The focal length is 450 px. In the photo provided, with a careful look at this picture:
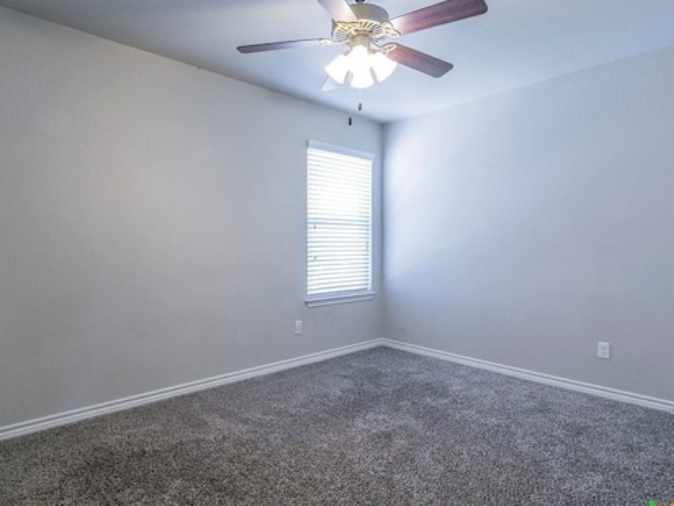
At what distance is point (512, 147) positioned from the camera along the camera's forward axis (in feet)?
12.2

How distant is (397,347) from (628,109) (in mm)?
2803

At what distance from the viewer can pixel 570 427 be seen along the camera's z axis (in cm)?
270

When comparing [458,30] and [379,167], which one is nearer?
[458,30]

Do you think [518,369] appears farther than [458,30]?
Yes

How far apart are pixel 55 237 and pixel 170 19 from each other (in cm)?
144

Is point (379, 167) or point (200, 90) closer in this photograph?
point (200, 90)

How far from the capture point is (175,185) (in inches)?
124

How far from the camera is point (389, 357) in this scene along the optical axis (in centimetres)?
428

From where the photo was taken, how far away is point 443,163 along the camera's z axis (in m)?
4.20

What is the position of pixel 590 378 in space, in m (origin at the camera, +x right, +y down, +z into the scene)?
(1.85, 0.92, 3.34)

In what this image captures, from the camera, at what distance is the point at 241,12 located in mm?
2454

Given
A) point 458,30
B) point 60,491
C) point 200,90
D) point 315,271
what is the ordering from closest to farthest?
point 60,491
point 458,30
point 200,90
point 315,271

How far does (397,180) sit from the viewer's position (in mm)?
4597

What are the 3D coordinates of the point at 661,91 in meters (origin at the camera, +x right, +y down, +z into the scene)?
(2.10, -1.05, 2.97)

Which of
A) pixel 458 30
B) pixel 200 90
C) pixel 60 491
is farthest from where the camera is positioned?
pixel 200 90

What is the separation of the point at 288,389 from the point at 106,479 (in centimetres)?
145

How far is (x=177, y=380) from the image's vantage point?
3.19 metres

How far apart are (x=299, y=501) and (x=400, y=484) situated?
46cm

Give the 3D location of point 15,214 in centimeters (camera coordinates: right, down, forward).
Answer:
(-182, -22, 248)

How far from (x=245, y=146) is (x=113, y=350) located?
5.84 ft

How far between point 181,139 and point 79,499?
2.27 m

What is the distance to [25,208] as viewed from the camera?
2.51 meters
